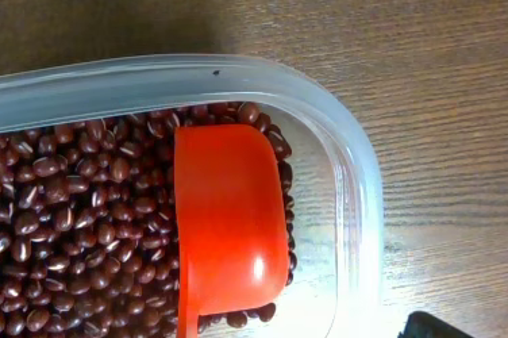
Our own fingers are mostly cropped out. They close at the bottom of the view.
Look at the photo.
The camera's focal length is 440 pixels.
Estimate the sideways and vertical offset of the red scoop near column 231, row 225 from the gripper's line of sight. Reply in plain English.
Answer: 0.4 inches right and 0.3 inches up, then it's aligned.
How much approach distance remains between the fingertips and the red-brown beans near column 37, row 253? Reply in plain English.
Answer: It's 1.5 inches.
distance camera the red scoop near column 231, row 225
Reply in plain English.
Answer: Maybe 4.7 inches.
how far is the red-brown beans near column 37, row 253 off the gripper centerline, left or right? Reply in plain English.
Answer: About 1.9 inches left, I think.
